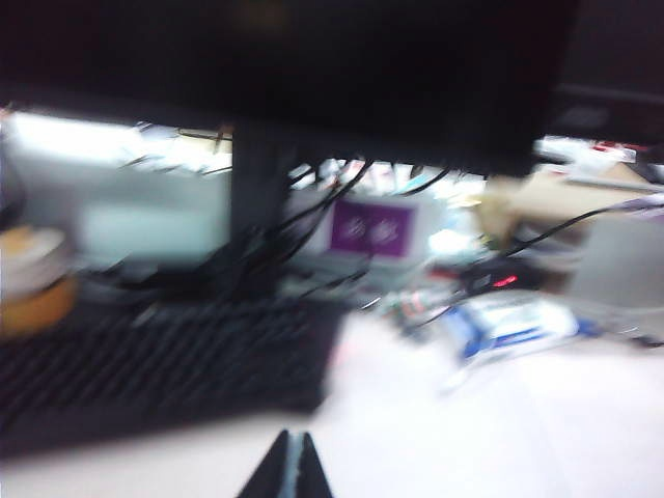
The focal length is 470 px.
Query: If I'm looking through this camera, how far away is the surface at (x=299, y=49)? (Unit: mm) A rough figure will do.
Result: 374 mm.
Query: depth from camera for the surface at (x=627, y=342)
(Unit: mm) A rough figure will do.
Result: 649 mm.
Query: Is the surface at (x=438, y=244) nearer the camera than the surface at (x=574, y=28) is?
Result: No.
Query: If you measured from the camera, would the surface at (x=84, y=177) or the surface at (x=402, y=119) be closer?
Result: The surface at (x=402, y=119).
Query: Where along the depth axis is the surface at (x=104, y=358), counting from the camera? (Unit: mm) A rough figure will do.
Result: 462 mm.
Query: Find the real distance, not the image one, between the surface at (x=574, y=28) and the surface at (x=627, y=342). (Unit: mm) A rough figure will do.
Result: 465 mm.
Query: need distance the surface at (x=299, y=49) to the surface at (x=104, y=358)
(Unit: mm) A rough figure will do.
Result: 342 mm.
